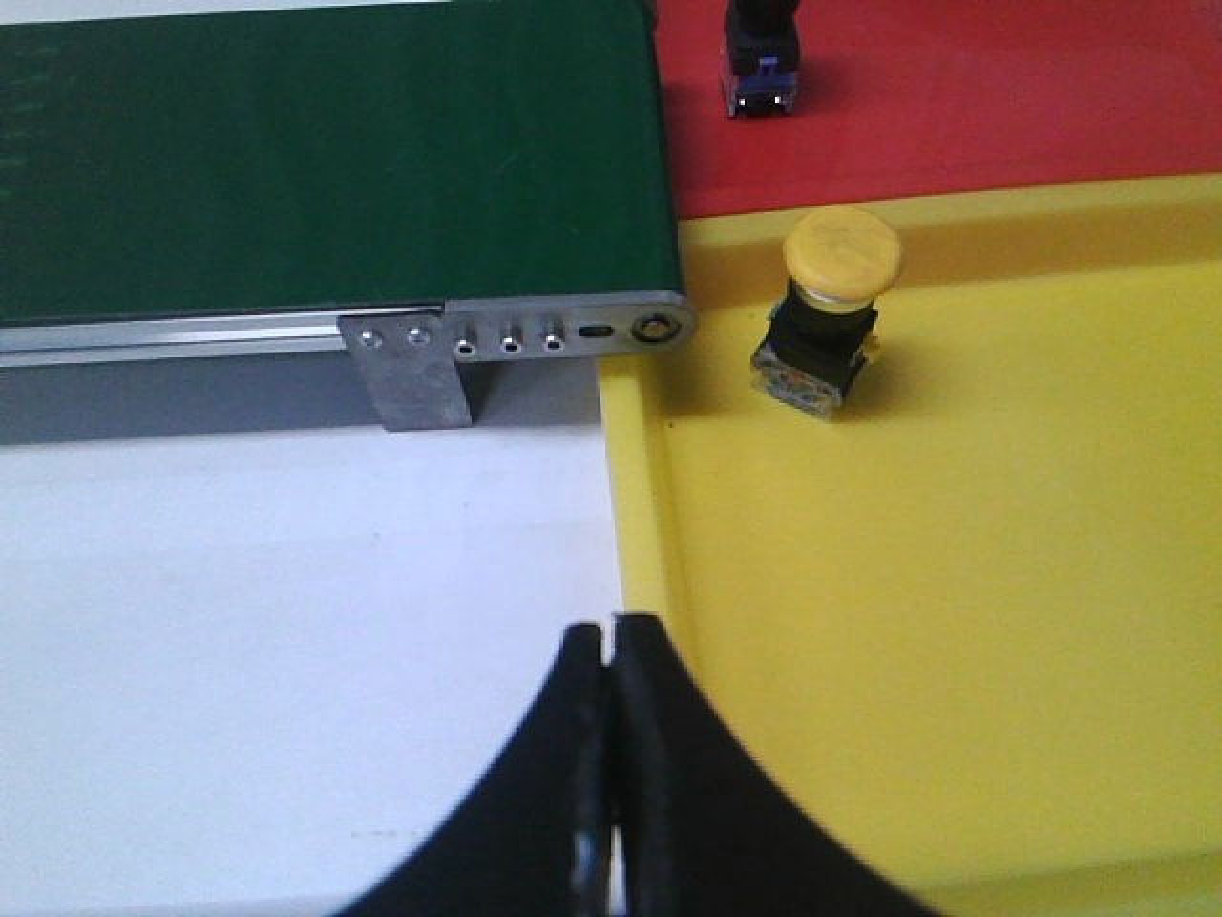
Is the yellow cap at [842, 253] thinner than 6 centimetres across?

yes

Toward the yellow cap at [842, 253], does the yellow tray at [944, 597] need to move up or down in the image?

up

